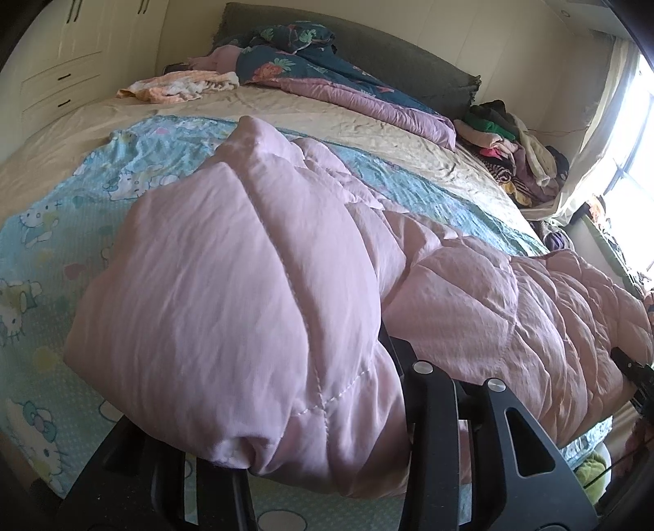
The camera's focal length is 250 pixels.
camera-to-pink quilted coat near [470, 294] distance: 137 mm
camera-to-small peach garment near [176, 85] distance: 619 mm
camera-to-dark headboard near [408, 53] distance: 1367 mm
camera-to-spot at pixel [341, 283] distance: 71 mm
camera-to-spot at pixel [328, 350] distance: 61 mm
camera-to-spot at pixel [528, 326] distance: 129 mm
